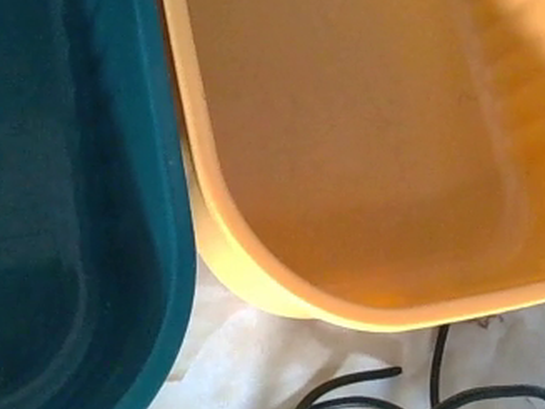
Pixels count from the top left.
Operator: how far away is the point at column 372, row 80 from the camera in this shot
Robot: 256 millimetres
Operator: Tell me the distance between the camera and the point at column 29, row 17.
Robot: 216 millimetres
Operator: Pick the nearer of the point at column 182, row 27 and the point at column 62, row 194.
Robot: the point at column 182, row 27
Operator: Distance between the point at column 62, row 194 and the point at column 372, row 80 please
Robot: 125 millimetres
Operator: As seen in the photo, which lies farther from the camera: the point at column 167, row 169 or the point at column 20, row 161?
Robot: the point at column 20, row 161
